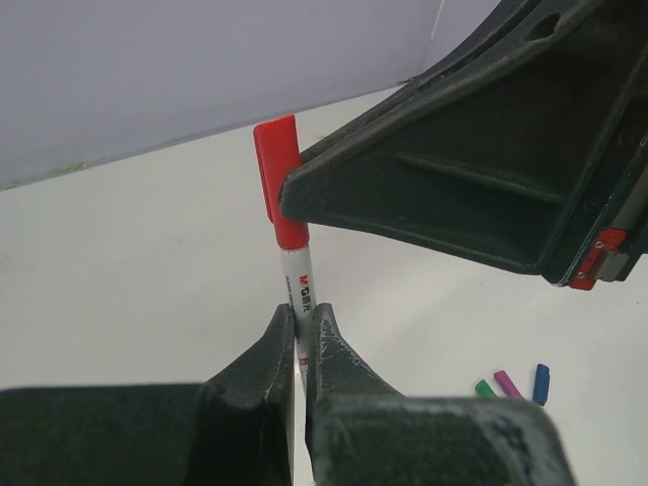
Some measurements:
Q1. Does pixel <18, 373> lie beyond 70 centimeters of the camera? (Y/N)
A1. N

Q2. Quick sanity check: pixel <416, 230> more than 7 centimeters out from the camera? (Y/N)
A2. Y

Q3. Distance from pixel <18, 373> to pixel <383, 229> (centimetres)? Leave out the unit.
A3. 36.2

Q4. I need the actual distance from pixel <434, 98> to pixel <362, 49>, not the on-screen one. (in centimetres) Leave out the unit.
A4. 69.5

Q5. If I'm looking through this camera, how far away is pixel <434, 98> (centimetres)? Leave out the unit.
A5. 10.2

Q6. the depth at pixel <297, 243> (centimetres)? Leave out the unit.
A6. 12.8

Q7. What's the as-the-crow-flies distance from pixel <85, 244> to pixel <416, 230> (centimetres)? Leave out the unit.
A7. 42.0

